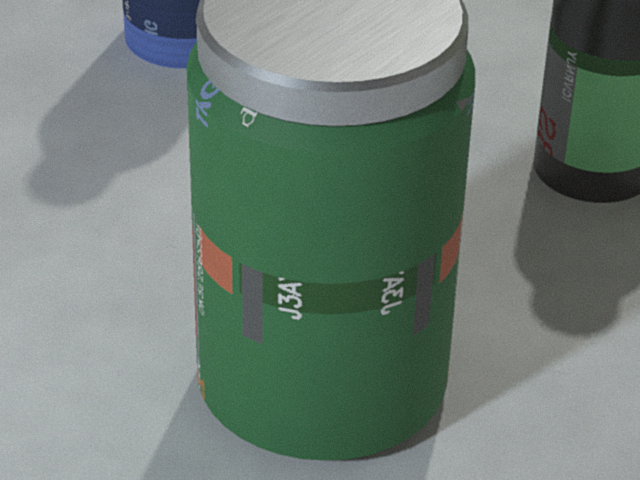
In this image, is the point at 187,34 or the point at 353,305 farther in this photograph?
the point at 187,34

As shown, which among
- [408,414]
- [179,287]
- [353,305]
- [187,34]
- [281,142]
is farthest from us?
[187,34]

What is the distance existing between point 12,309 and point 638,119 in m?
0.242

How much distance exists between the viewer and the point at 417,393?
0.543 meters

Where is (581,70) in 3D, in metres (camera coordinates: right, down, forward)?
(0.096, -0.063, 0.628)

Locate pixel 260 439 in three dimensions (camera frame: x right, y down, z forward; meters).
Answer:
(-0.019, 0.064, 0.545)

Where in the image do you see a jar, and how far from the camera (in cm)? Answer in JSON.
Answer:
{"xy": [327, 216], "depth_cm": 48.1}

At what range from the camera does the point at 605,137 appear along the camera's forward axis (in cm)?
64.2

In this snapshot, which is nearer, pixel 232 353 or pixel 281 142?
pixel 281 142

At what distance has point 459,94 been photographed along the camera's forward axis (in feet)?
1.597

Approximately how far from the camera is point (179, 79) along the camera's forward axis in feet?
2.369

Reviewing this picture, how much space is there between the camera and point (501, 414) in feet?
1.872

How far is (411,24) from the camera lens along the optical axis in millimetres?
482

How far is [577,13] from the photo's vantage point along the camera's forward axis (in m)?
0.618

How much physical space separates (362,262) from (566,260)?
161 mm

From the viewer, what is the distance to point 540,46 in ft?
2.454

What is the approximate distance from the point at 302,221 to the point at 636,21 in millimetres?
190

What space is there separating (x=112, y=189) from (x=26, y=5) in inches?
5.68
